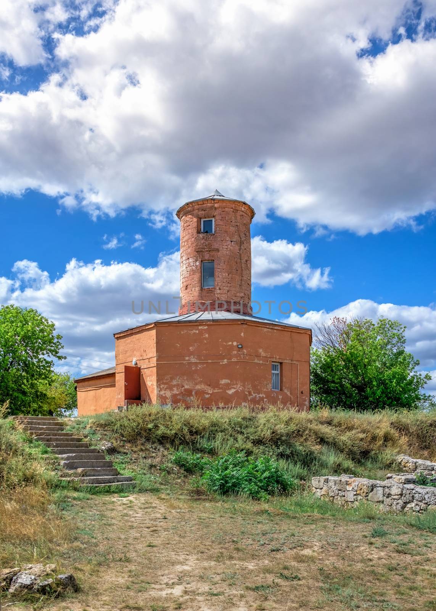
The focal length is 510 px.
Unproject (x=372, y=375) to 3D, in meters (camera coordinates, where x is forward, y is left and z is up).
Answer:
(27.34, -8.32, -3.80)

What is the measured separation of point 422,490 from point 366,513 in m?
1.66

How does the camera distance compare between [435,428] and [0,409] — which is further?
[435,428]

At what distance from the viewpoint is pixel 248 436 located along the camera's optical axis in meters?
15.4

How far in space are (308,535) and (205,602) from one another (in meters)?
3.06

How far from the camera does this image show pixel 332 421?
18.6 meters

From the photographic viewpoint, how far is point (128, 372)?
1994 cm

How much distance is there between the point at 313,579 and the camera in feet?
20.5

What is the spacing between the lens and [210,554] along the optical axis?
23.8 ft

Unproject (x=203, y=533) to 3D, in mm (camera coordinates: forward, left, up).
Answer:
(8398, 247, -3781)

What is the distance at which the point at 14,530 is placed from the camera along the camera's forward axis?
289 inches

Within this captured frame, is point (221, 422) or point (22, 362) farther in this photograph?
point (22, 362)

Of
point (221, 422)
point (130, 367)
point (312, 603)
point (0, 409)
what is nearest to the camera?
point (312, 603)

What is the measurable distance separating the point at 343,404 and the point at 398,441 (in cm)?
1002

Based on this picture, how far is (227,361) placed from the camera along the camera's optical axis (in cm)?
1927

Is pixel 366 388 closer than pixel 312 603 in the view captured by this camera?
No

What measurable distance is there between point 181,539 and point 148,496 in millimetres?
3687

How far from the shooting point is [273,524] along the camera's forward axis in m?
9.09

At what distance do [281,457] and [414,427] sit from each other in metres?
7.55

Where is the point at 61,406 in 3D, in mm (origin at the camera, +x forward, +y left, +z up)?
(42188, 13032, -8439)

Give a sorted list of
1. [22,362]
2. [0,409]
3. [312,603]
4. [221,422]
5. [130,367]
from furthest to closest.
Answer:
[22,362] → [130,367] → [221,422] → [0,409] → [312,603]

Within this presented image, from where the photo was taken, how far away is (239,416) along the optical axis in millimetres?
16500

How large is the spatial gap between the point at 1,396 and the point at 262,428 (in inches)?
596
